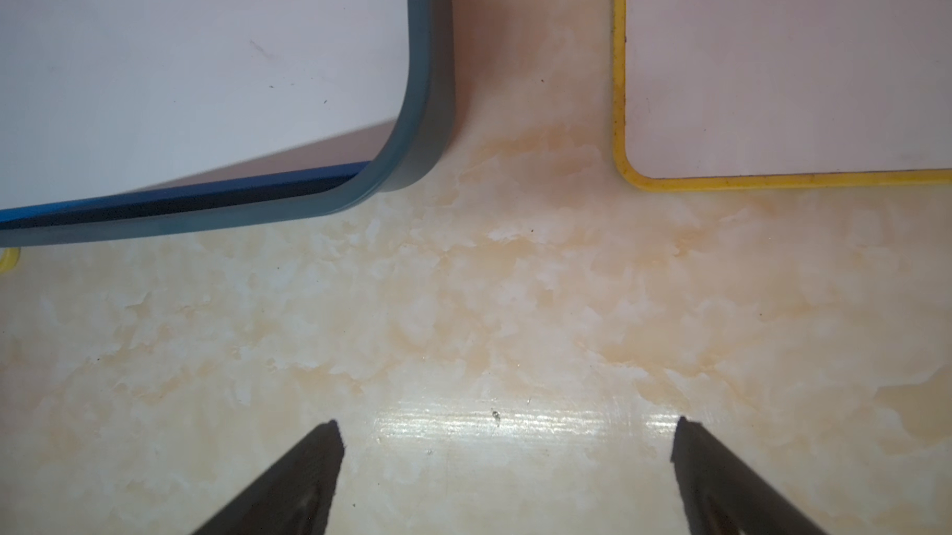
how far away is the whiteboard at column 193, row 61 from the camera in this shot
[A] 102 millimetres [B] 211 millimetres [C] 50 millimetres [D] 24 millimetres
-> [B] 211 millimetres
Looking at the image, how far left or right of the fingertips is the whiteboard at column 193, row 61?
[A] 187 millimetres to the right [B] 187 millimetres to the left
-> [B] 187 millimetres to the left
